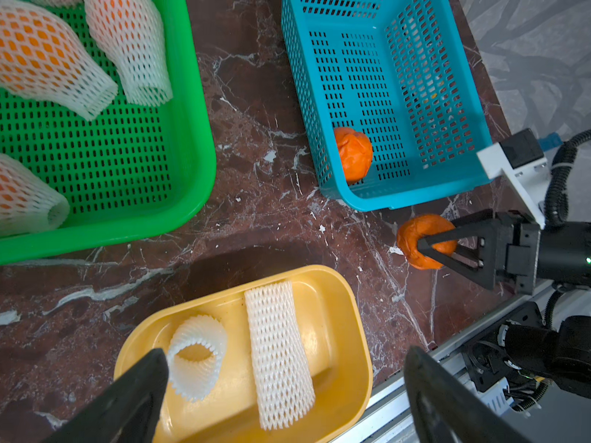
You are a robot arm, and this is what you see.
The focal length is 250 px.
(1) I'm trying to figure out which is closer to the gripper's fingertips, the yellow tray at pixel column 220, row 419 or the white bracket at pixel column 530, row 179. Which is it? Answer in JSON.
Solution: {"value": "yellow tray"}
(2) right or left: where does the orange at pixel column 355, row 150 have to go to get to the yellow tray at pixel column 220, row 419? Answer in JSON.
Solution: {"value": "left"}
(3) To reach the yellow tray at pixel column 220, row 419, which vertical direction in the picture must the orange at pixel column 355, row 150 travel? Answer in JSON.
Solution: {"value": "down"}
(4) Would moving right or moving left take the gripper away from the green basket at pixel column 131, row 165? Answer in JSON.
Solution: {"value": "right"}
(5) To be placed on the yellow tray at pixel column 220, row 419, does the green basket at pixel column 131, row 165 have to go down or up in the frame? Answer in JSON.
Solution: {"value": "down"}
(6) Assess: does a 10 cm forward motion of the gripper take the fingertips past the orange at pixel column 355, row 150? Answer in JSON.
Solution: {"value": false}
